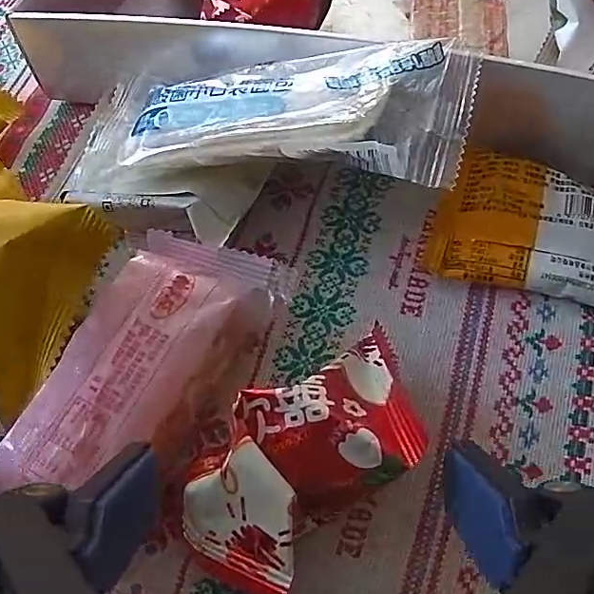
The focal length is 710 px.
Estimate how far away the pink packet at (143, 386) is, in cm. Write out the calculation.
Physical size ≈ 4.2 cm
Opposite edges: (70, 339), (205, 426)
Size in the image = sqrt((205 - 70)^2 + (426 - 339)^2) = 161 px
Depth = focal length * physical size / size in the image = 710 * 4.2 / 161 = 18.5 cm
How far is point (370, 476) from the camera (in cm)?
15.2
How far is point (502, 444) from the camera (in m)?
0.180
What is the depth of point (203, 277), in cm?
18.8
